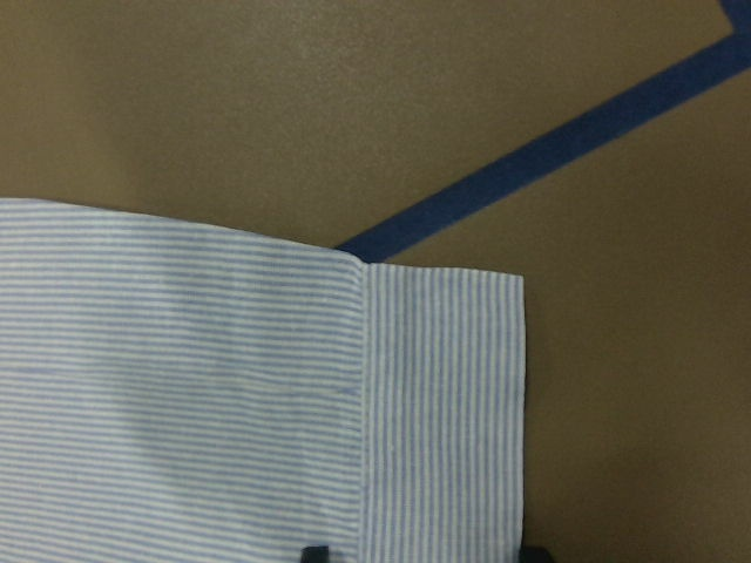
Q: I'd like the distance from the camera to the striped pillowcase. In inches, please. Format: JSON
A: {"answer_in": 6.4}
